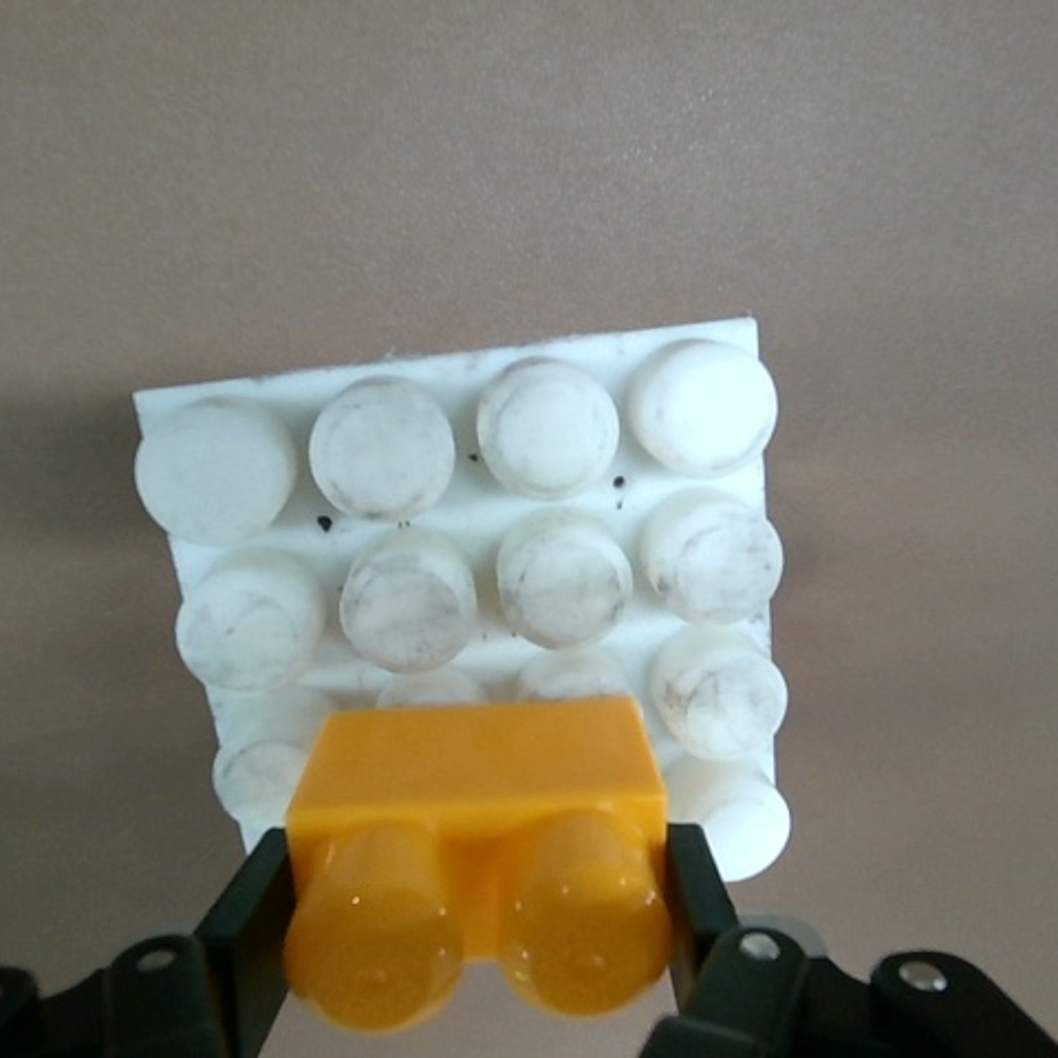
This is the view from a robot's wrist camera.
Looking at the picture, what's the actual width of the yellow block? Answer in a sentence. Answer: It's about 58 mm across.
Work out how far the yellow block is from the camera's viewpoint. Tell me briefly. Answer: Depth: 135 mm.
